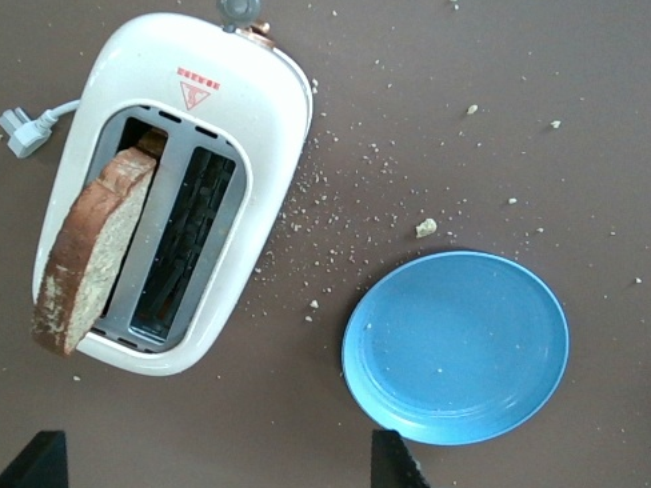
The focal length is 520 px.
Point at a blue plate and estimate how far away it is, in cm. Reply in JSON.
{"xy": [455, 352], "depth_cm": 48.3}
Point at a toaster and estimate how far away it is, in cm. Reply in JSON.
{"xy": [218, 90], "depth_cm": 27.5}
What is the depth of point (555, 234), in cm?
44.4
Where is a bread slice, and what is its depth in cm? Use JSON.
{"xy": [94, 239], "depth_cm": 23.7}
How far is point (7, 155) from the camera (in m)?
0.47
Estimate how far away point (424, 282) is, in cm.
46.0
